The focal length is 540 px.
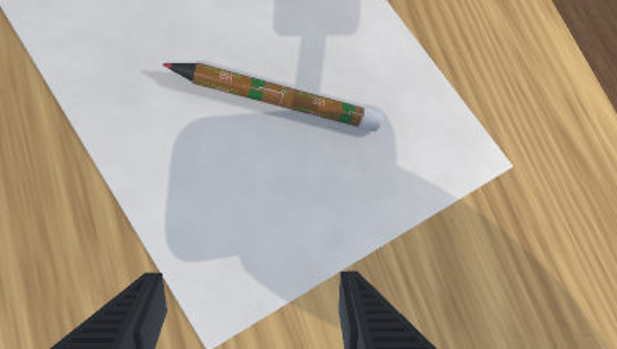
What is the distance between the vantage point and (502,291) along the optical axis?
0.340 m

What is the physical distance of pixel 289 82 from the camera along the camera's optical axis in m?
0.361

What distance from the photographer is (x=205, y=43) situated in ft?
1.160

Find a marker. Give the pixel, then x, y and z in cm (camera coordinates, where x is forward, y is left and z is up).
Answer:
[278, 95], at (33.8, 1.9, 4.6)

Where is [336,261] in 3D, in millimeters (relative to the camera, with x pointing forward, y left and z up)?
(310, -16, -51)

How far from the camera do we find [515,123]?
1.363 ft

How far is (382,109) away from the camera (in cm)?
37.7

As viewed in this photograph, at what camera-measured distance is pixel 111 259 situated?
0.267m

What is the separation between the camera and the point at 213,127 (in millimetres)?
325

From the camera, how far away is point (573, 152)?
1.385 ft
